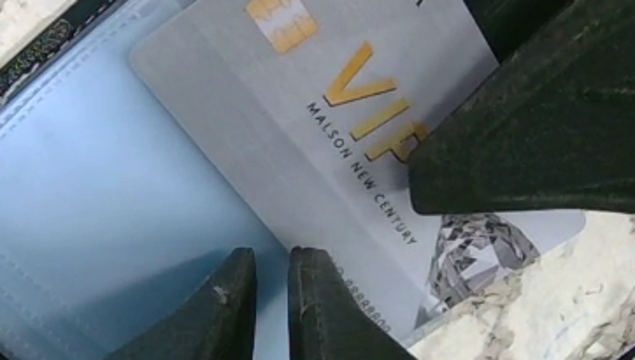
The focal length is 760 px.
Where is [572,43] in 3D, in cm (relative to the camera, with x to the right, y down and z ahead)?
(3.9, -2.1, 11.8)

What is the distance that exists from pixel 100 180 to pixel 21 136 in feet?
0.051

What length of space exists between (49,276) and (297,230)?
4.7 centimetres

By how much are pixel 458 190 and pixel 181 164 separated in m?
0.051

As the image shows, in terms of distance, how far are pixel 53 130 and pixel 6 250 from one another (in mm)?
22

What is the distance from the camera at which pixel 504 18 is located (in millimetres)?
139

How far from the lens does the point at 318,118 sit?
14.4 cm

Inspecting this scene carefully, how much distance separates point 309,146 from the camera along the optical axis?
0.145 m

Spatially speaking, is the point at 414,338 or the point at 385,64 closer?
the point at 385,64

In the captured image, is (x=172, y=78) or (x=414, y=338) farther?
(x=414, y=338)

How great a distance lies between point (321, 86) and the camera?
142mm

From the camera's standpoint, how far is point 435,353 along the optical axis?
0.189m

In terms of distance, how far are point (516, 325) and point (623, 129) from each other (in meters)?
0.086

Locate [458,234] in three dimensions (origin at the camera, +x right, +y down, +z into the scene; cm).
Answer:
(3.0, 1.1, 16.2)

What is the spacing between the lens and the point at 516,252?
16.9cm

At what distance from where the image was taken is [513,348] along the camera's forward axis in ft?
0.661

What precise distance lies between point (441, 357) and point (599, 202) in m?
0.072

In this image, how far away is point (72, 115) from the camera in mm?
133

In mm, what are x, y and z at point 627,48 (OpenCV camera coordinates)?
(48, -21, 118)

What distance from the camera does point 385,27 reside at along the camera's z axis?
0.145 metres

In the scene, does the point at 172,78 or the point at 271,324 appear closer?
the point at 172,78
